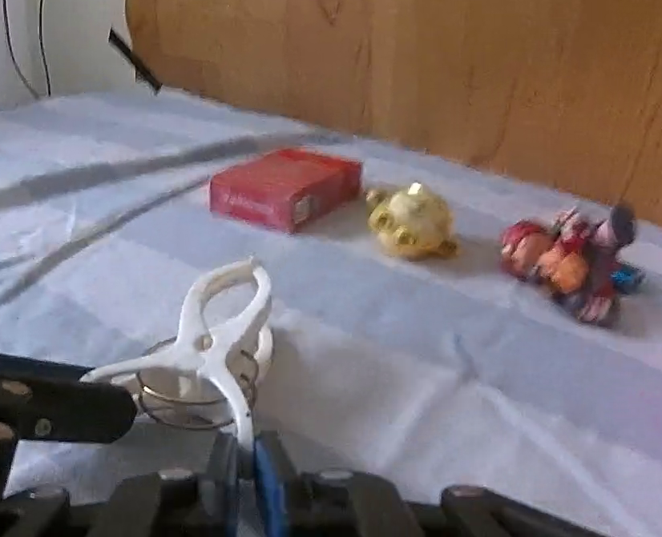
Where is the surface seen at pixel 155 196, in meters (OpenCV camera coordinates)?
(-0.108, -0.046, 0.359)

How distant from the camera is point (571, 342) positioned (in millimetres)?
246

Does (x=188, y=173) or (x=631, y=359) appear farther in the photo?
(x=188, y=173)

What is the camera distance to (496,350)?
23.6cm

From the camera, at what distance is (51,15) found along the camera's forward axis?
702 mm

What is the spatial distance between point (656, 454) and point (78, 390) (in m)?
0.19

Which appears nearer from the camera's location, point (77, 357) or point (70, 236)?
point (77, 357)

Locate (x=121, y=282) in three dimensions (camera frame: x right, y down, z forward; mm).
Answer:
(-96, 6, 263)

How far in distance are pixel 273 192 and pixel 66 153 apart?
21.7 centimetres

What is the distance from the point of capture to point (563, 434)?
19.3cm

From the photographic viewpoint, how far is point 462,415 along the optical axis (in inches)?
7.84

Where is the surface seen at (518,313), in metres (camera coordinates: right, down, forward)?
(0.087, 0.020, 0.265)

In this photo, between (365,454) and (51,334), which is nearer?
(365,454)

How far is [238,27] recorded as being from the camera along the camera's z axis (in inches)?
22.20

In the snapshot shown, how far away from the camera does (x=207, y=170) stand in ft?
1.34

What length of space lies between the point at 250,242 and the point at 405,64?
0.27 meters

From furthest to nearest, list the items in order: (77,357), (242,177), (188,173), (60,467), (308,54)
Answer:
(308,54), (188,173), (242,177), (77,357), (60,467)

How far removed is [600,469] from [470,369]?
0.216ft

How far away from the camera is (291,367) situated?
0.715 feet

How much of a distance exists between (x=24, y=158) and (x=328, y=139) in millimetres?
255

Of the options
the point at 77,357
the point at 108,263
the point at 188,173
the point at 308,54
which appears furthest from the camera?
the point at 308,54

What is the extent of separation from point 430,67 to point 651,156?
0.645 feet

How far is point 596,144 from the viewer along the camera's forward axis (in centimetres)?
43.7
